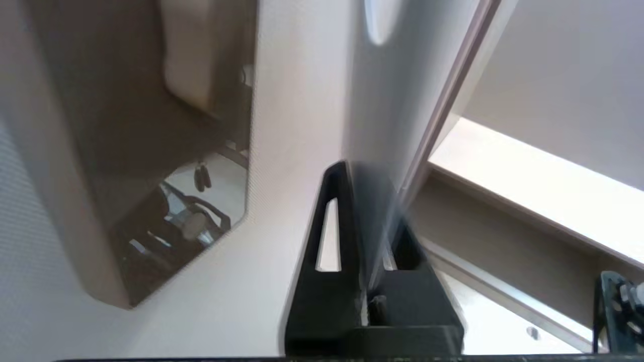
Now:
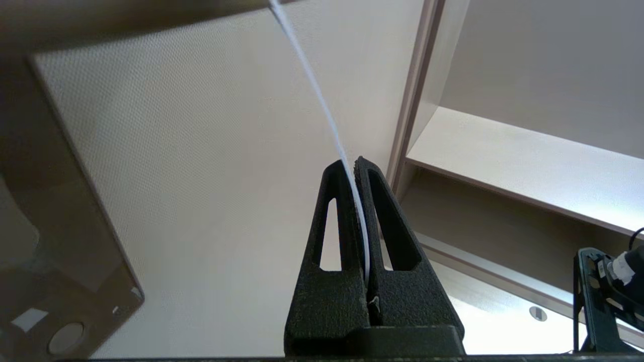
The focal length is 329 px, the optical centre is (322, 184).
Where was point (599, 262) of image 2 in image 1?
[622, 286]
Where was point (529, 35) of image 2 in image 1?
[561, 58]
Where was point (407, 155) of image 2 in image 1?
[429, 158]
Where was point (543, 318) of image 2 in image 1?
[539, 338]
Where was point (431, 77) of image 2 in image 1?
[462, 85]
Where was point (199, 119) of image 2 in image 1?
[312, 63]
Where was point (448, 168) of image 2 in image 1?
[464, 176]
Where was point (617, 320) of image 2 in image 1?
[637, 343]
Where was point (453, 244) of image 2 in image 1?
[456, 253]
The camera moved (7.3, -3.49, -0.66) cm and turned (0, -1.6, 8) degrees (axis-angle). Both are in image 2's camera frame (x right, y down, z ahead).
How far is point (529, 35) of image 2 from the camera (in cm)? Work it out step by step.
In image 1: (561, 58)
Lens distortion: small
Without the rotation = (561, 58) rotated by (0, 1.6, -8) degrees = (555, 22)
Parallax in x = 555 - 529 = 26 px
Pixels from centre = 555 - 322 = 233 px
Depth = (focal length * move right - pixels from centre * move ahead) / parallax = (329 * 7.3 - 233 * (-0.66)) / 26 = (2401.7 - (-153.78)) / 26 = 2555.48 / 26 = 98.3 cm
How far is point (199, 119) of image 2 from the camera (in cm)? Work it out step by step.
In image 1: (312, 63)
Lens distortion: small
Without the rotation = (312, 63) rotated by (0, 1.6, -8) degrees = (304, 65)
Parallax in x = 304 - 199 = 105 px
Pixels from centre = 304 - 322 = -18 px
Depth = (focal length * move right - pixels from centre * move ahead) / parallax = (329 * 7.3 - (-18) * (-0.66)) / 105 = (2401.7 - 11.88) / 105 = 2389.82 / 105 = 22.8 cm
